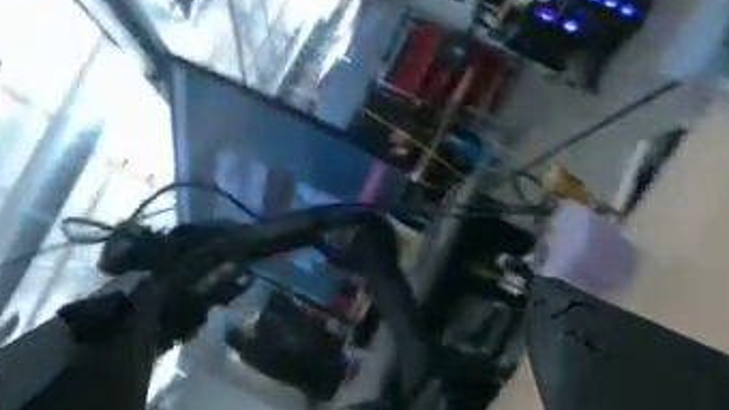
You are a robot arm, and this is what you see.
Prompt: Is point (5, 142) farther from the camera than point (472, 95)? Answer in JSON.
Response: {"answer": false}

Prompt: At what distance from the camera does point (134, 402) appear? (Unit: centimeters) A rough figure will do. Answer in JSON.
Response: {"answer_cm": 9}

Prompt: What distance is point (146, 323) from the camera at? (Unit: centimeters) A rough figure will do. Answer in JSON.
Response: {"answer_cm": 9}

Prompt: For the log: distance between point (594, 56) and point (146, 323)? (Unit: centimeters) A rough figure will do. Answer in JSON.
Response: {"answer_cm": 540}

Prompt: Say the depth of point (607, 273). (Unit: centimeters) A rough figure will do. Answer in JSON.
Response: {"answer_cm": 43}

